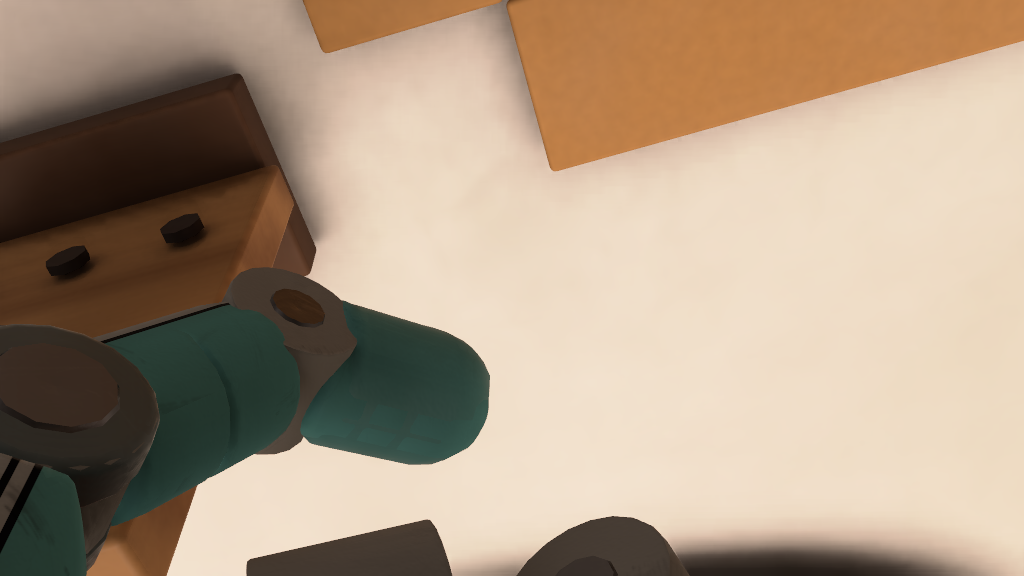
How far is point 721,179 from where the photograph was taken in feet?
1.120

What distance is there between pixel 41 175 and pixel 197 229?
0.077 metres

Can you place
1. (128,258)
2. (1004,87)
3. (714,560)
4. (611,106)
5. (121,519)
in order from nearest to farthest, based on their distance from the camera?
(121,519), (128,258), (611,106), (1004,87), (714,560)

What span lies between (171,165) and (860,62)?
0.748 ft

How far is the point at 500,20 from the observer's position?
30.8 centimetres

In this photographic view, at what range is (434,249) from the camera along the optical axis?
0.348 meters

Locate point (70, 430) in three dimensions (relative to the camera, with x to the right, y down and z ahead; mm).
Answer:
(-43, 14, 91)

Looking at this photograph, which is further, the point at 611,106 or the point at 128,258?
the point at 611,106

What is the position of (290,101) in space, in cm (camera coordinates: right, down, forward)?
(-7.6, -6.4, 31.7)

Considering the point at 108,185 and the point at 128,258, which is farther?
the point at 108,185

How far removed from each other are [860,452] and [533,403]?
0.150 m

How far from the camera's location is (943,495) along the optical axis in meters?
0.427

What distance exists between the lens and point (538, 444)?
39.7 centimetres

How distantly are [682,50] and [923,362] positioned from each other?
0.603 ft

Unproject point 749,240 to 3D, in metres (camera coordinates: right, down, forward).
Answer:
(0.091, -0.018, 0.355)

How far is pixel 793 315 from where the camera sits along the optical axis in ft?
1.223

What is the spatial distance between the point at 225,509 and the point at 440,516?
94 mm

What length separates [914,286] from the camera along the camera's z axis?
1.213 feet

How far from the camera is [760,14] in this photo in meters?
0.294

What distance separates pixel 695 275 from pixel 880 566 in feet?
0.643

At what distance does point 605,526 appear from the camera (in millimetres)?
106

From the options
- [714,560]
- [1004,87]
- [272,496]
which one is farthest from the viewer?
[714,560]

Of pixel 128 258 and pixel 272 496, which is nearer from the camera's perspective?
pixel 128 258
